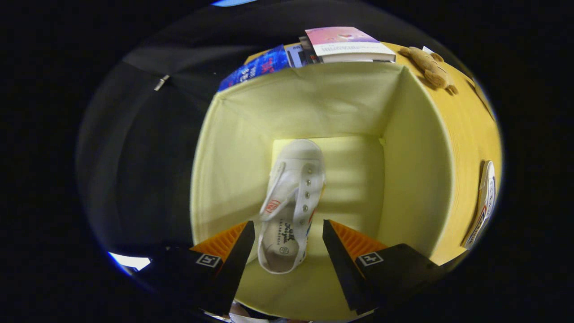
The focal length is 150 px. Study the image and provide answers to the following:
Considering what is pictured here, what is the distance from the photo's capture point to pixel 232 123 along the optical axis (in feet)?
0.514

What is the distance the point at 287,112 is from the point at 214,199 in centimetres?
14.2

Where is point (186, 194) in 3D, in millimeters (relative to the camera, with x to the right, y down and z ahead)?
(-513, 151, 580)

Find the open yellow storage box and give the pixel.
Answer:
(341, 103)

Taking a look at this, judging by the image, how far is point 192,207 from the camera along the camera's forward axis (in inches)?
4.49

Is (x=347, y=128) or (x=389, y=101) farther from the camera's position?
(x=347, y=128)

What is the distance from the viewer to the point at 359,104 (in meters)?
0.136

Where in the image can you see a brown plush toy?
(428, 66)

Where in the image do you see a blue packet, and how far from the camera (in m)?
(255,67), 0.300 m

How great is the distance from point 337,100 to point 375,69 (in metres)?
0.062

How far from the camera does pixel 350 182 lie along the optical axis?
0.218m

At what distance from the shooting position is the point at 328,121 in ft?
0.602

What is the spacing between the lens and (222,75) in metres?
0.592

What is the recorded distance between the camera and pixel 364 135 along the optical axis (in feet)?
0.697

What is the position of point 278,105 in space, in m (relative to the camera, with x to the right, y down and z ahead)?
(-0.015, -0.082, 0.157)

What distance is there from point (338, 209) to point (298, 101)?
188 millimetres

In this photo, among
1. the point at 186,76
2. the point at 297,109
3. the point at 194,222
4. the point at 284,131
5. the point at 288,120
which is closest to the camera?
the point at 194,222

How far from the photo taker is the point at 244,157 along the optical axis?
18.3 cm

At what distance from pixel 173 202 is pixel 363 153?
0.763 m

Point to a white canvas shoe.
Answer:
(293, 197)

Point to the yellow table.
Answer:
(466, 130)

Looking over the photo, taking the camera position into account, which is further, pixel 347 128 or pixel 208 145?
pixel 347 128
